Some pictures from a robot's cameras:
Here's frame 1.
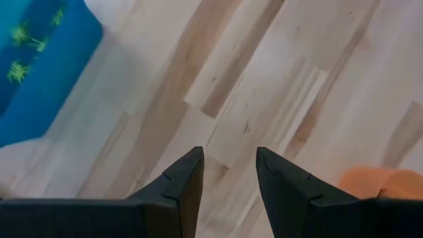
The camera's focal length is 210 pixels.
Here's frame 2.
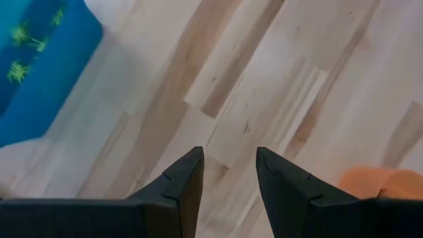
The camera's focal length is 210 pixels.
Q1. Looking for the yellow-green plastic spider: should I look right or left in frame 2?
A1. left

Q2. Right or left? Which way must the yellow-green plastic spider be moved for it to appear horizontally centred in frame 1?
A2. right

